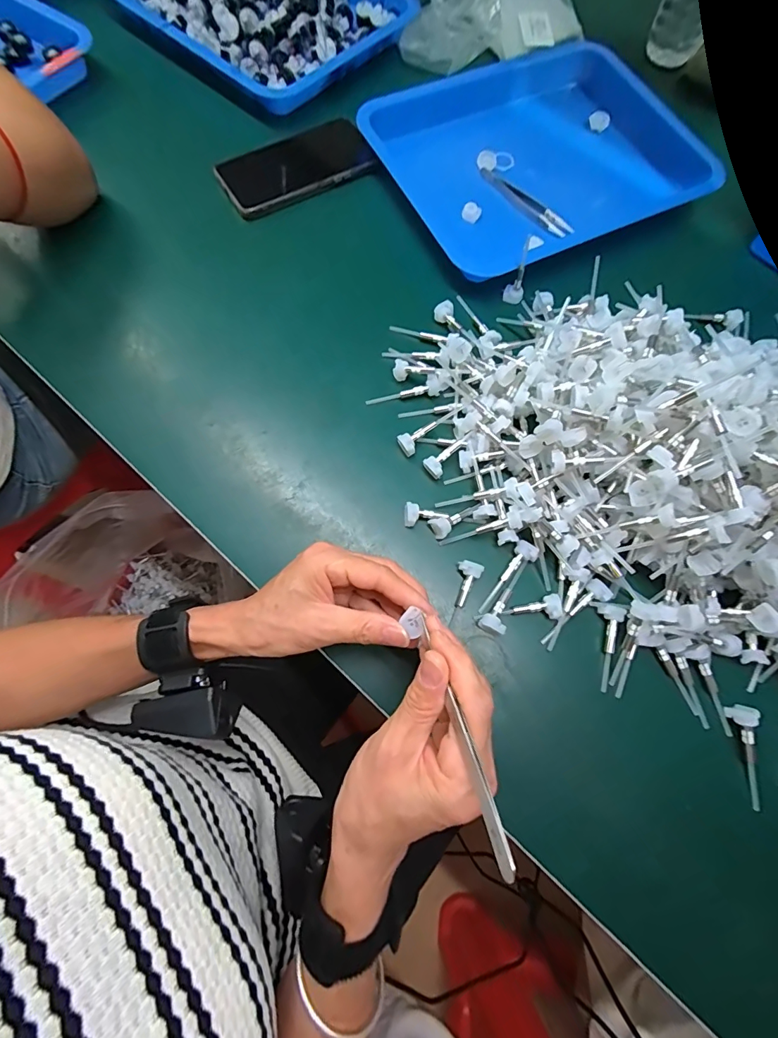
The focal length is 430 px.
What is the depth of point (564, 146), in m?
0.44
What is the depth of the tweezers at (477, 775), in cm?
22.2
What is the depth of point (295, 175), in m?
0.46
